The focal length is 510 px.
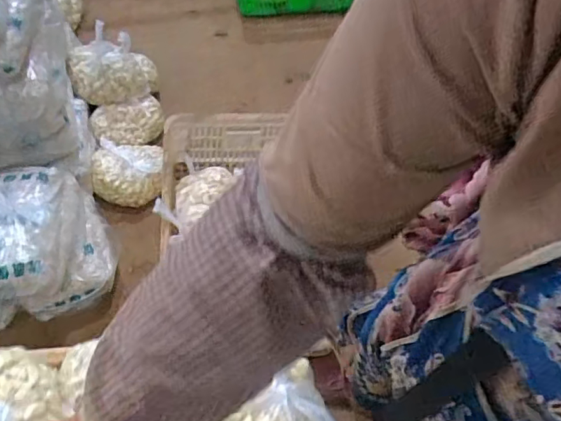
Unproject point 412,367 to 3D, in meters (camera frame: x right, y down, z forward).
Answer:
(0.129, 0.162, 0.536)

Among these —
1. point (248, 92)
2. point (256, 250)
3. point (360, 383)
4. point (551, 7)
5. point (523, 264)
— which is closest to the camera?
point (551, 7)

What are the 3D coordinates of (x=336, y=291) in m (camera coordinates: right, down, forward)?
(0.031, 0.049, 0.306)

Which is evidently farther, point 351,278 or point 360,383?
point 360,383

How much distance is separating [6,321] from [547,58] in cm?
110.2

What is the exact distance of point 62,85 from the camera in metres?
1.097

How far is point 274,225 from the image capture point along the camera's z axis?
293 mm

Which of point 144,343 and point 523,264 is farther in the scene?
point 144,343

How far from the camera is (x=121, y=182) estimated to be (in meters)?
1.245

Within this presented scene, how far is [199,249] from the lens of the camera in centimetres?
31.3

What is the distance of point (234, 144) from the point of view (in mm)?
1356

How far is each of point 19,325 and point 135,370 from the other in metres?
0.873

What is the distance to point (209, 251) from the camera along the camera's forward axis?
1.013 ft

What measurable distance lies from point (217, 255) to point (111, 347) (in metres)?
0.107

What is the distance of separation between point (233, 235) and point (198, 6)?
1566 mm

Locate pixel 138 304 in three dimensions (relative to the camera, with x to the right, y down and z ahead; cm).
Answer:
(-9.8, 6.5, 33.2)

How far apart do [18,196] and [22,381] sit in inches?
21.92

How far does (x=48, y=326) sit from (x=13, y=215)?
0.290 metres

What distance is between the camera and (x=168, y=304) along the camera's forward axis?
0.314m

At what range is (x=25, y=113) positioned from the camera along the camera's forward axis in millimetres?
968

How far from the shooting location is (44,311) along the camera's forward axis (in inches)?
40.68

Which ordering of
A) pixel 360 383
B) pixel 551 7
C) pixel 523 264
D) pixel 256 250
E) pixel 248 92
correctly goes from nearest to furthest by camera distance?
pixel 551 7 → pixel 523 264 → pixel 256 250 → pixel 360 383 → pixel 248 92
